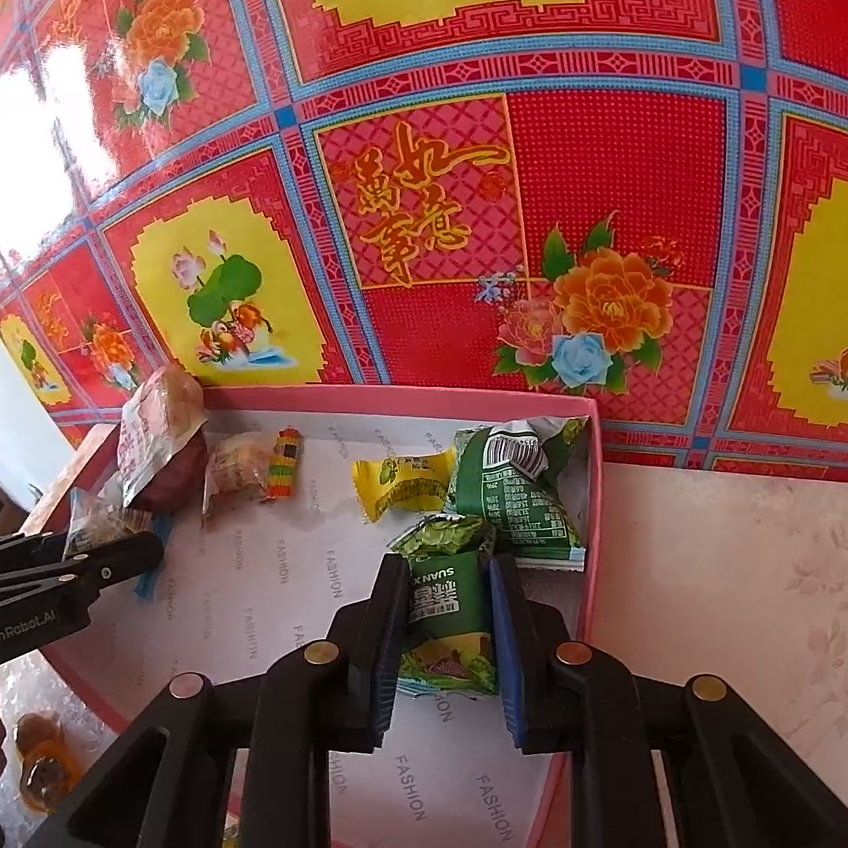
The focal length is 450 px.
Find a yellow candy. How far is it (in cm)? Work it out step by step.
Position in the image: (399, 482)
Opposite edges: (402, 456), (409, 511)
Apparent size = sqrt((409 - 402)**2 + (511 - 456)**2) = 55 px
Physical size ~ 2.2 cm
Depth = focal length * physical size / apparent size = 450 * 2.2 / 55 = 18.0 cm
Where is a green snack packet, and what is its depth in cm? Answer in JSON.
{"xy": [446, 613], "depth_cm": 10.7}
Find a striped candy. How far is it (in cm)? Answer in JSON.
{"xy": [286, 464], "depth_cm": 20.5}
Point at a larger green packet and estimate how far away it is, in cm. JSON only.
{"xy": [516, 489], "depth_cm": 13.8}
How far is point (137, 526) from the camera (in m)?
0.182
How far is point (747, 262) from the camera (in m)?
0.111
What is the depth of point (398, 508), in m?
0.183
